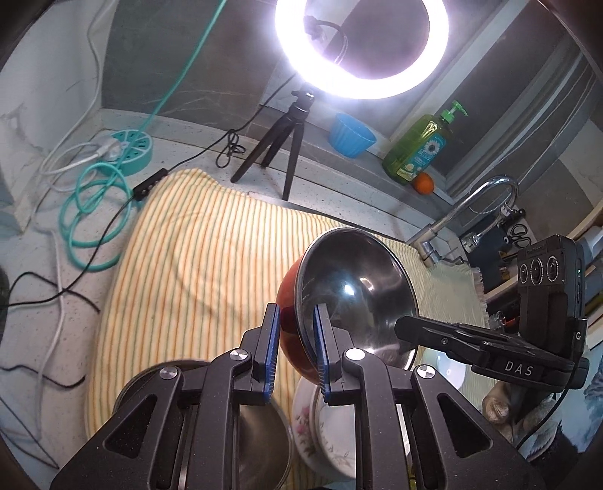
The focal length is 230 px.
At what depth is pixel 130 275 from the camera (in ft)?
0.697

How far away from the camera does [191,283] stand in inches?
9.75

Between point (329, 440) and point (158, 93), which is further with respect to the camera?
point (158, 93)

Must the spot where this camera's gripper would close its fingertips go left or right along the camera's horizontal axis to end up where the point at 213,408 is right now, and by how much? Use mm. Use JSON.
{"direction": "left", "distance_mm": 24}

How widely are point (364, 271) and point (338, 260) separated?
0.085 feet

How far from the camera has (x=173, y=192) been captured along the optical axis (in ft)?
0.971

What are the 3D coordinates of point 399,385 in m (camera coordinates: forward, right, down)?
(0.065, 0.035, 0.046)

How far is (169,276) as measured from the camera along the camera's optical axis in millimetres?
237

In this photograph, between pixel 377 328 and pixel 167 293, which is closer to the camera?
pixel 377 328

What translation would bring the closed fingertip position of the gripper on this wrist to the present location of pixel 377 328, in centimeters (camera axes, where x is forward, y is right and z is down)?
(3.8, 6.3, 2.7)

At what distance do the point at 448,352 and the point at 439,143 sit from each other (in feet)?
1.749

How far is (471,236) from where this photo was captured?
0.524 metres

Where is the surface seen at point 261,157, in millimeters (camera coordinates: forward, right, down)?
(461, -76, -197)

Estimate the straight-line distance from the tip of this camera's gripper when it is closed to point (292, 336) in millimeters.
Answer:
20

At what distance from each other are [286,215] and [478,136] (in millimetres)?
774

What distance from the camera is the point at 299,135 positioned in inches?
13.63

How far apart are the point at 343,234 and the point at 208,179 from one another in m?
0.292

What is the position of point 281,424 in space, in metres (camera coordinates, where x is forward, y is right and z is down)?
(0.151, -0.013, 0.143)

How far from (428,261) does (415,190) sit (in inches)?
9.59

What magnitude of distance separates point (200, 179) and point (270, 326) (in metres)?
0.318

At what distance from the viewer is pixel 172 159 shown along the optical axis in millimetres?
376

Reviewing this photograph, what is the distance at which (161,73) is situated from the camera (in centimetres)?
28.2

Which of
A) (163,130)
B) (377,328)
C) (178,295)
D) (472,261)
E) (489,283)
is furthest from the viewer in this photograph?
(472,261)

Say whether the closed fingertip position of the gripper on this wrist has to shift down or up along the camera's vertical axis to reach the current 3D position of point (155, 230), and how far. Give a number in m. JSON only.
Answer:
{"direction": "up", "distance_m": 0.060}

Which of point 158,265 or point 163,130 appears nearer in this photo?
point 158,265

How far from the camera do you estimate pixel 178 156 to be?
0.385 metres

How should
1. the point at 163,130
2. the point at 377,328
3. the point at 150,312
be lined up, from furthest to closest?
the point at 163,130, the point at 150,312, the point at 377,328
